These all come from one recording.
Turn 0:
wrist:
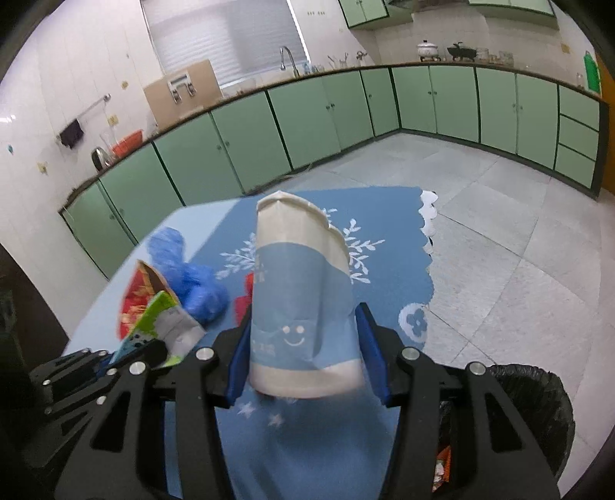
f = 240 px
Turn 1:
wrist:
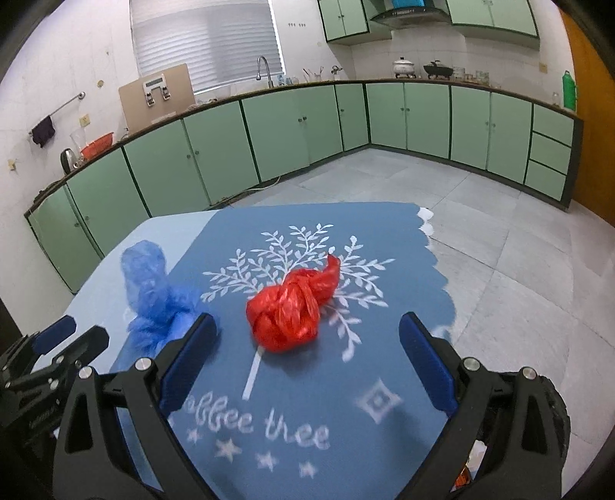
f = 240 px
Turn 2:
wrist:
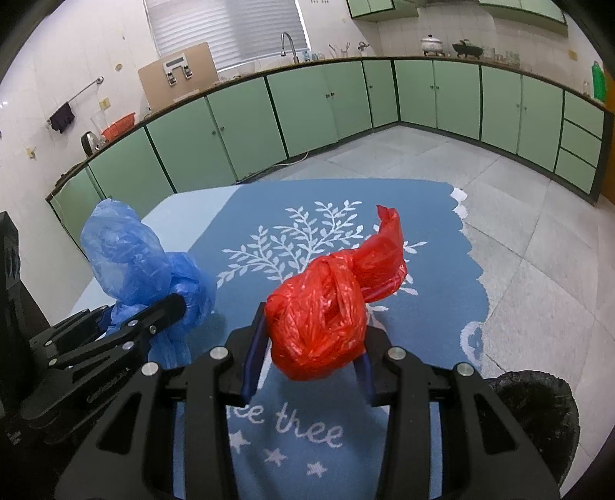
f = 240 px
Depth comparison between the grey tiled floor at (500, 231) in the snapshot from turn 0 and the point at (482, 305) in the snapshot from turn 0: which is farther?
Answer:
The grey tiled floor at (500, 231) in the snapshot from turn 0
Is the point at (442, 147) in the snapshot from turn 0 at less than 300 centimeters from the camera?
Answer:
Yes
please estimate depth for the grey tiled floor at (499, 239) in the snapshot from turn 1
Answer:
Approximately 89.5 centimeters
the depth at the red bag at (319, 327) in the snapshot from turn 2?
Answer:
Approximately 9.0 centimeters
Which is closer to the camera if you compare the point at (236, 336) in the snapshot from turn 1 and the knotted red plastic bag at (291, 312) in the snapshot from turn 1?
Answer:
The knotted red plastic bag at (291, 312) in the snapshot from turn 1
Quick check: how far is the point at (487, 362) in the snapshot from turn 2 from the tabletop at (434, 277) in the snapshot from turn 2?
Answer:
Approximately 58.9 centimeters
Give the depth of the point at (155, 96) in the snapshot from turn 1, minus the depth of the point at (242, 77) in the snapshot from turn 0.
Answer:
-50.0 centimeters
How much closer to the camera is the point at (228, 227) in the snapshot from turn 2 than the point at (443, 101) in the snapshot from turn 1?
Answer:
109.3 centimeters
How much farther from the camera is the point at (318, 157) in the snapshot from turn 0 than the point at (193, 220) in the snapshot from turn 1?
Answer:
141.9 centimeters
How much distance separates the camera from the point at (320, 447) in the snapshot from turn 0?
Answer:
Approximately 11.4 centimeters
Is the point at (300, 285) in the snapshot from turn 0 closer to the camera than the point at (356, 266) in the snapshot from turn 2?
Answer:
Yes
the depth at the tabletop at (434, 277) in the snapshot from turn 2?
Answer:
Approximately 16.5 centimeters
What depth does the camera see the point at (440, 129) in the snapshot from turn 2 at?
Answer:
Approximately 168.5 centimeters
